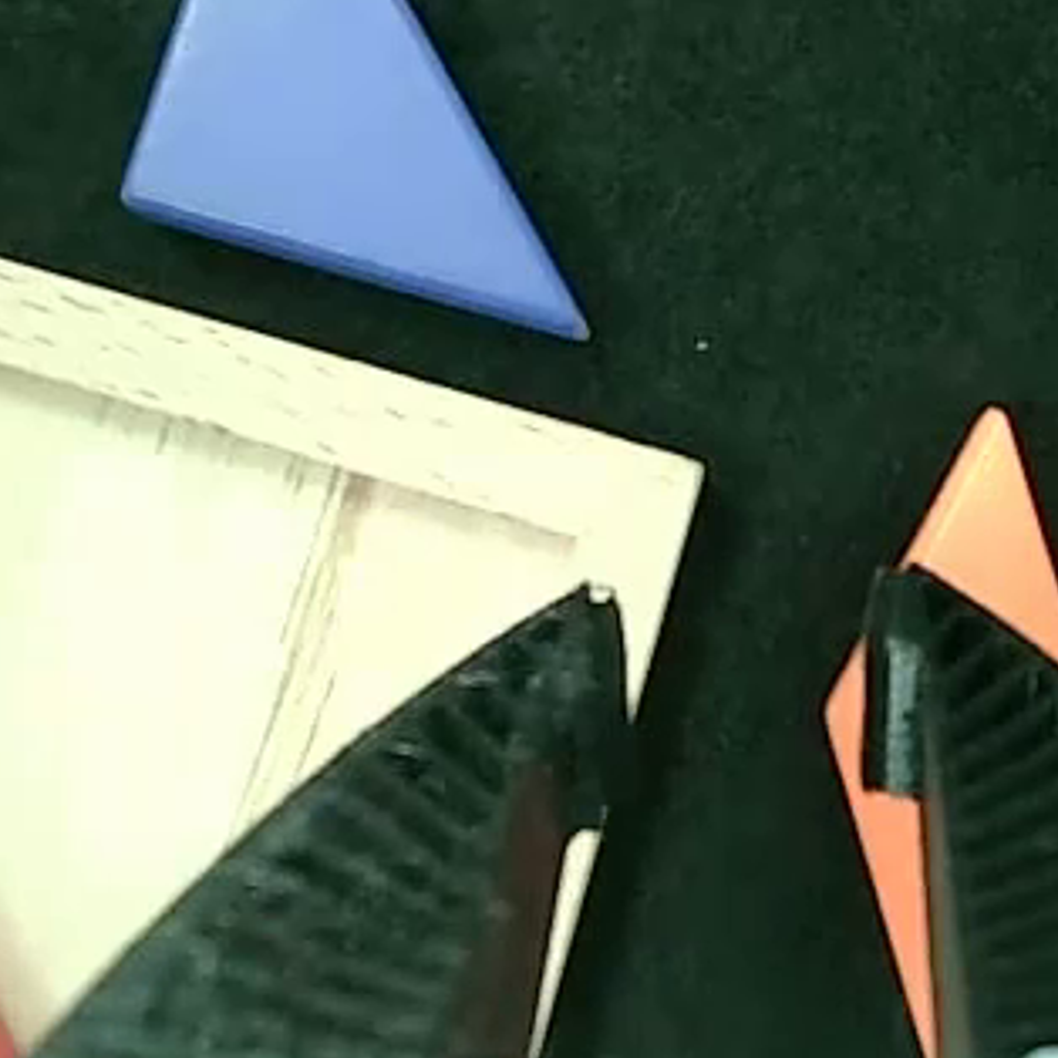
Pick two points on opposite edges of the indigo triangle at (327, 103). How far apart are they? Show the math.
Physical size: about 3.3 cm
Opposite edges: (136, 210), (433, 45)
Size in the image = sqrt((433 - 136)^2 + (210 - 45)^2) = 340 px
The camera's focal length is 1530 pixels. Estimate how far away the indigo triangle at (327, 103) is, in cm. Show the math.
Depth = focal length * physical size / size in the image = 1530 * 3.3 / 340 = 14.8 cm
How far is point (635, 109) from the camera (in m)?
0.159
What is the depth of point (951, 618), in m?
0.125
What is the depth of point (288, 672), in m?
0.152
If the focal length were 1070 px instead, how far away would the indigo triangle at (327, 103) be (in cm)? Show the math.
Depth = focal length * physical size / size in the image = 1070 * 3.3 / 340 = 10.4 cm
